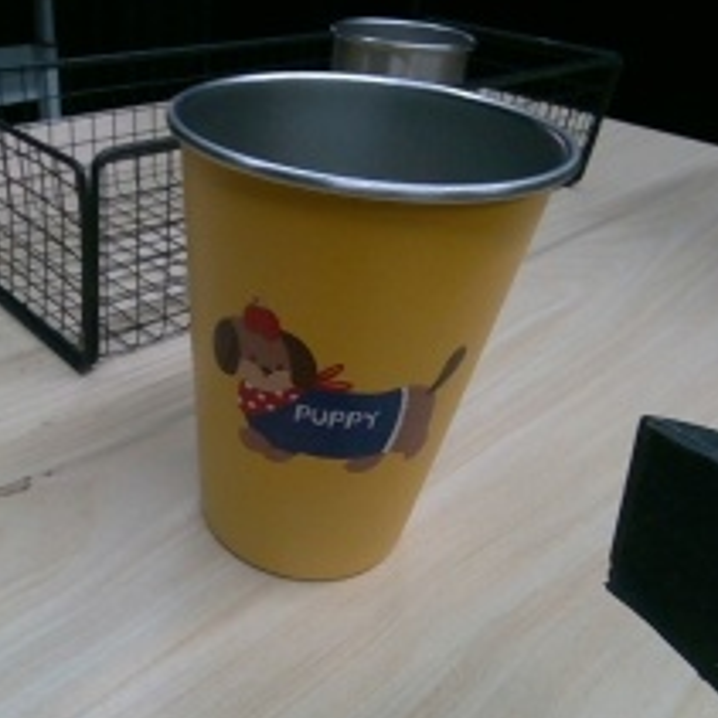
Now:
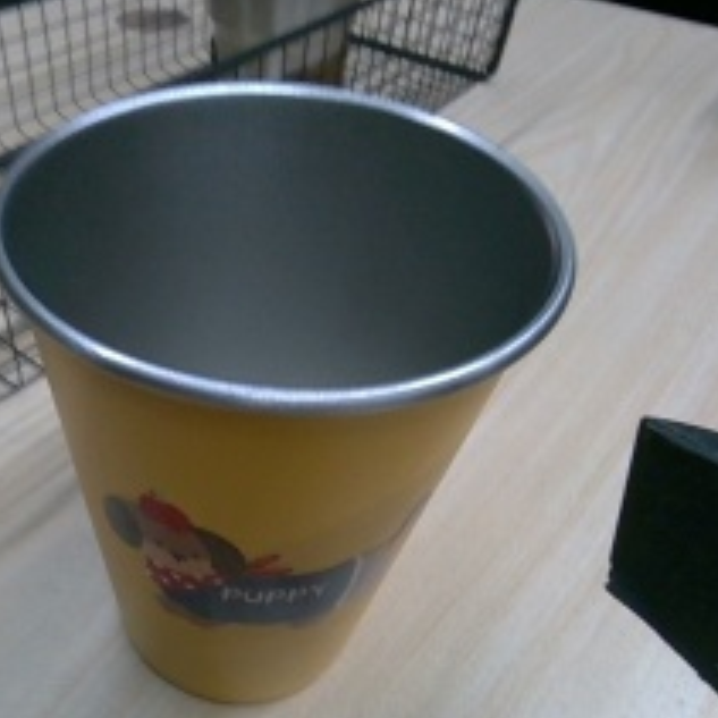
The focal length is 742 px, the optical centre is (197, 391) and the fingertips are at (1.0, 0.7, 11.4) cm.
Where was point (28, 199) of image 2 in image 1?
[193, 111]
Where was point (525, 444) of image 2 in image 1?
[574, 441]
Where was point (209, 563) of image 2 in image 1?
[289, 374]
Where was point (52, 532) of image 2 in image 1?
[151, 445]
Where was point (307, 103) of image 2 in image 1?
[401, 88]
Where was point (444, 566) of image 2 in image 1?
[485, 515]
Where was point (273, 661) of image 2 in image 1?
[327, 524]
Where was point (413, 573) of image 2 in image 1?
[457, 514]
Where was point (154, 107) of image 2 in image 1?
[288, 80]
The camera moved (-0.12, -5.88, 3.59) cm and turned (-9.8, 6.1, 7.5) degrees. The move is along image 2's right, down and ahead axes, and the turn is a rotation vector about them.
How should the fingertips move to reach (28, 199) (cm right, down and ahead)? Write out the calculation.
Same point in image 1: (193, 111)
Lens distortion: small
Corrected for the turn = (193, 111) rotated by (9.8, -6.1, -7.5) degrees = (61, -40)
Shift in y = -40 - 199 = -239 px
Pixels from centre = -40 - 391 = -431 px
Depth = (focal length * move down - pixels from centre * move ahead) / shift = (742 * (-5.88) - (-431) * 3.59) / (-239) = (-4362.96 - (-1547.29)) / (-239) = -2815.67 / (-239) = 11.8 cm
Right of the camera = (x - centre x) * depth / focal length = (28 - 197) * 11.8 / 742 = -2.7 cm
Down from the camera = (y - centre y) * depth / focal length = (199 - 391) * 11.8 / 742 = -3.1 cm
Offset = (right, down, depth) - fingertips = (-2.7, -3.1, 11.8) - (1.0, 0.7, 11.4) = (-3.7, -3.8, 0.4) cm
Is that point where the fingertips would close? no
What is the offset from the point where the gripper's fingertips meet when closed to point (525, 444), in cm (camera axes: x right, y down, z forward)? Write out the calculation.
Same point in image 1: (574, 441)
Lens distortion: small
Corrected for the turn = (574, 441) rotated by (9.8, -6.1, -7.5) degrees = (477, 272)
Shift in y = 272 - 444 = -172 px
Pixels from centre = 272 - 391 = -119 px
Depth = (focal length * move down - pixels from centre * move ahead) / shift = (742 * (-5.88) - (-119) * 3.59) / (-172) = (-4362.96 - (-427.21)) / (-172) = -3935.75 / (-172) = 22.9 cm
Right of the camera = (x - centre x) * depth / focal length = (525 - 197) * 22.9 / 742 = 10.1 cm
Down from the camera = (y - centre y) * depth / focal length = (444 - 391) * 22.9 / 742 = 1.6 cm
Offset = (right, down, depth) - fingertips = (10.1, 1.6, 22.9) - (1.0, 0.7, 11.4) = (9.1, 0.9, 11.5) cm
Is that point where the fingertips would close? no
